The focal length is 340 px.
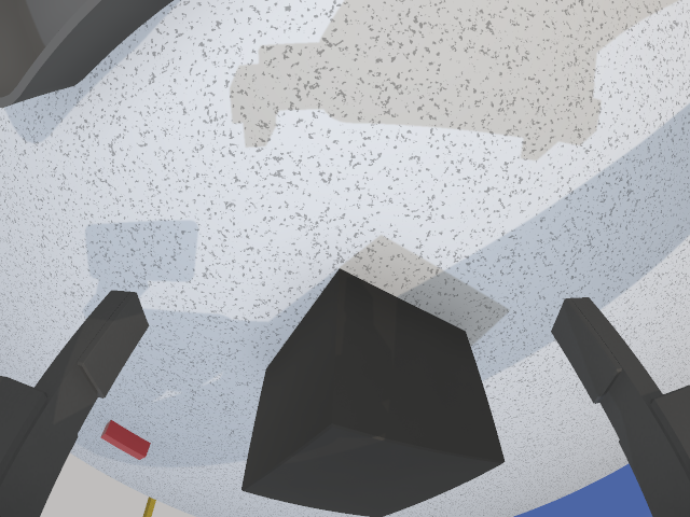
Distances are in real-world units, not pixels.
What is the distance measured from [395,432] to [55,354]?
33.2 centimetres

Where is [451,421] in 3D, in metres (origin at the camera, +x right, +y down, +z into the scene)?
(0.046, 0.071, 0.132)

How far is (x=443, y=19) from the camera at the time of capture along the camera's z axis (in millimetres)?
112

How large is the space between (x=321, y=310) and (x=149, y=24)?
16.3 centimetres

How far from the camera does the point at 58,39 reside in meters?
0.073

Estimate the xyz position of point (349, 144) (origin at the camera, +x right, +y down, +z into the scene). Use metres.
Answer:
(0.002, -0.049, 0.143)

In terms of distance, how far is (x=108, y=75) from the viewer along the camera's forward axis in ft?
0.395

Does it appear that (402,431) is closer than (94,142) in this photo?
Yes

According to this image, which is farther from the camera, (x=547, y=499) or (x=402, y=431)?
(x=547, y=499)

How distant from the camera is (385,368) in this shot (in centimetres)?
13.7

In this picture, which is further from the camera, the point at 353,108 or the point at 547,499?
the point at 547,499

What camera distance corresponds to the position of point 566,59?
115 millimetres

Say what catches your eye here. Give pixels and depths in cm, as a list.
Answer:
- block (125,439): 30.1 cm
- box (370,407): 11.7 cm

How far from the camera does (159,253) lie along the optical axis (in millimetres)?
176

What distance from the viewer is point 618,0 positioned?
0.092 metres

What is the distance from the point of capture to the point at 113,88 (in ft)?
0.408

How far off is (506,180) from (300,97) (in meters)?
0.103

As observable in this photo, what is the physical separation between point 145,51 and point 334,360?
15.9 cm
